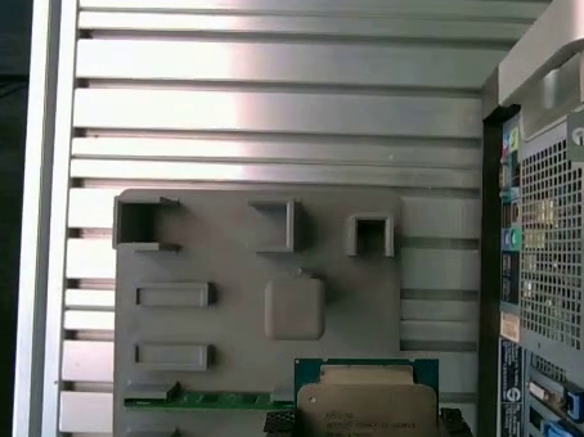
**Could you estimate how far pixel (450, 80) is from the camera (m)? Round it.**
I'd estimate 0.40 metres.

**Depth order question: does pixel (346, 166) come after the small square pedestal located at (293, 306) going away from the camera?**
Yep.

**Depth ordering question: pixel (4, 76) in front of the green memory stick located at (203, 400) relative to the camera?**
Nope.

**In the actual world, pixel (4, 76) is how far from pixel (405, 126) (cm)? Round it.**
Looks like 109 centimetres.

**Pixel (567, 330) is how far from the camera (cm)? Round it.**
It's about 25 centimetres away.

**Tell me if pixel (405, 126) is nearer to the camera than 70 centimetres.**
Yep.

